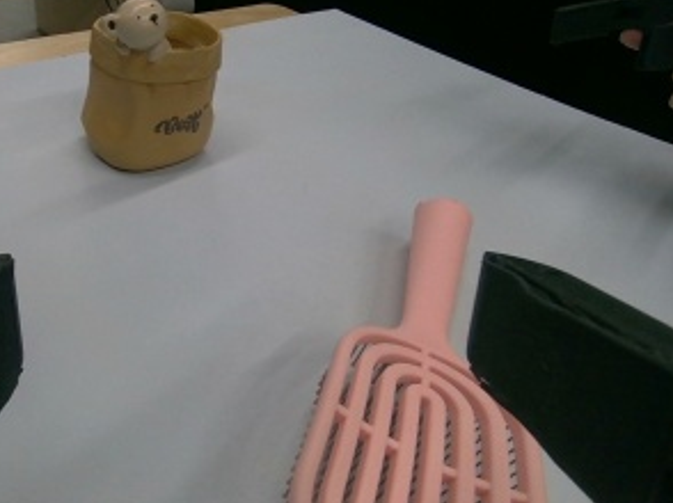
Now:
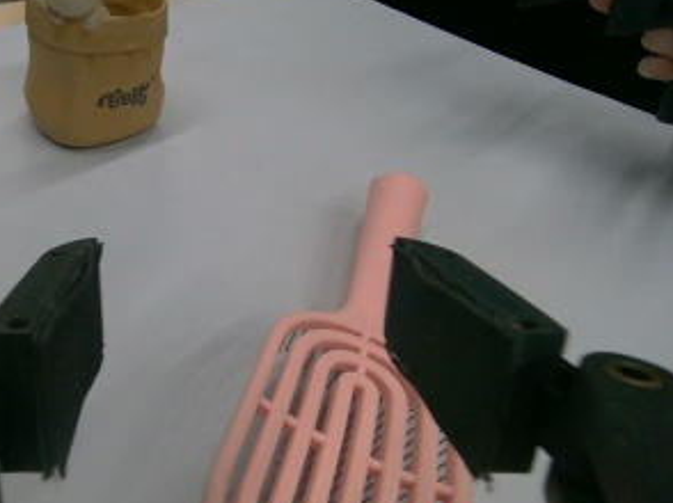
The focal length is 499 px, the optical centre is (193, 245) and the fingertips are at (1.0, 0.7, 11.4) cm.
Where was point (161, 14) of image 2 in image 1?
[216, 48]
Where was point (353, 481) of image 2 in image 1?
[430, 487]
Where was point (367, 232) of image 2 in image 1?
[416, 254]
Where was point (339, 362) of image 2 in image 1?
[404, 374]
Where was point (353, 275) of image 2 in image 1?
[406, 294]
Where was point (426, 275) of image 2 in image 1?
[538, 296]
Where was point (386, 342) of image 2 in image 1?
[462, 362]
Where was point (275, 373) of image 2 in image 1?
[348, 384]
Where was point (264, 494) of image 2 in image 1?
[345, 495]
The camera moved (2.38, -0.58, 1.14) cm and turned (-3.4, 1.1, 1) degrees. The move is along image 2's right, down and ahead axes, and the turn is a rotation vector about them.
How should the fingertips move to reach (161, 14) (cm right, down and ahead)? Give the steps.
Match in image 1: (216, 48)
Lens distortion: small
With the camera's turn undone = (216, 48) rotated by (3.4, -1.1, -1) degrees = (203, 13)
Parallax in x = 203 - 161 = 42 px
Pixels from centre = 203 - 193 = 10 px
Depth = (focal length * move right - pixels from centre * move ahead) / parallax = (499 * 2.38 - 10 * 1.14) / 42 = (1187.62 - 11.4) / 42 = 1176.22 / 42 = 28.0 cm
Right of the camera = (x - centre x) * depth / focal length = (161 - 193) * 28.0 / 499 = -1.8 cm
Down from the camera = (y - centre y) * depth / focal length = (14 - 245) * 28.0 / 499 = -13.0 cm
Offset = (right, down, depth) - fingertips = (-1.8, -13.0, 28.0) - (1.0, 0.7, 11.4) = (-2.8, -13.7, 16.6) cm
Between the fingers? no
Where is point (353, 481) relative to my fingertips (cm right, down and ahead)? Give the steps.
Match in image 1: (430, 487)
Lens distortion: small
With the camera's turn undone = (430, 487) rotated by (3.4, -1.1, -1) degrees = (416, 446)
Parallax in x = 416 - 353 = 63 px
Pixels from centre = 416 - 193 = 223 px
Depth = (focal length * move right - pixels from centre * move ahead) / parallax = (499 * 2.38 - 223 * 1.14) / 63 = (1187.62 - 254.22) / 63 = 933.4 / 63 = 14.8 cm
Right of the camera = (x - centre x) * depth / focal length = (353 - 193) * 14.8 / 499 = 4.7 cm
Down from the camera = (y - centre y) * depth / focal length = (481 - 245) * 14.8 / 499 = 7.0 cm
Offset = (right, down, depth) - fingertips = (4.7, 7.0, 14.8) - (1.0, 0.7, 11.4) = (3.7, 6.3, 3.4) cm
Between the fingers? no
